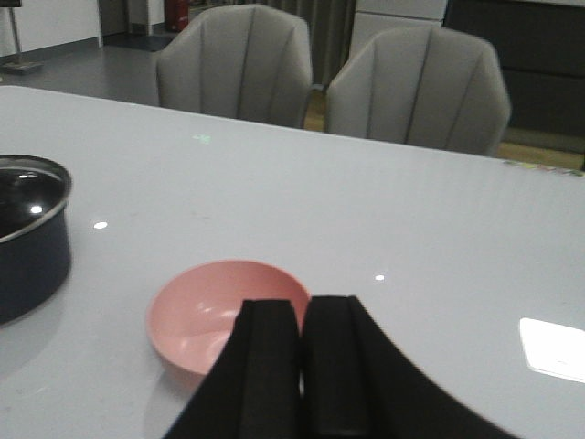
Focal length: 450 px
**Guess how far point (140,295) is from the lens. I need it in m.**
~0.456 m.

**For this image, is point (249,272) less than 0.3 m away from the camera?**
No.

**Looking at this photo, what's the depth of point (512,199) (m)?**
~0.709 m.

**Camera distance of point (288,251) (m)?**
~0.545 m.

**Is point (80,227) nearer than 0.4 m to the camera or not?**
No.

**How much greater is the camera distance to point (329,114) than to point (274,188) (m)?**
~0.547 m.

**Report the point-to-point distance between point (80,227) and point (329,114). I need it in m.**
~0.823 m.

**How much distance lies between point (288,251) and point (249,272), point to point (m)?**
~0.128 m.

